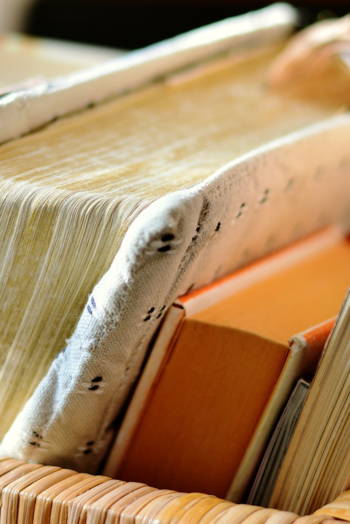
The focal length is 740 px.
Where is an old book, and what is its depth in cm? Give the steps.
Location: (278, 446)
Edge pixels: (255, 505), (304, 380)
Size in the image = √((304 − 255)² + (505 − 380)²) = 134 px
Actual size ≈ 4.8 cm
Distance from the camera = focal length × actual size ÷ size in the image = 740 × 4.8 ÷ 134 = 26.5 cm
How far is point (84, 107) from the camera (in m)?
0.333
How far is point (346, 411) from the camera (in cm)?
24.7
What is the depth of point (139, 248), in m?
0.231
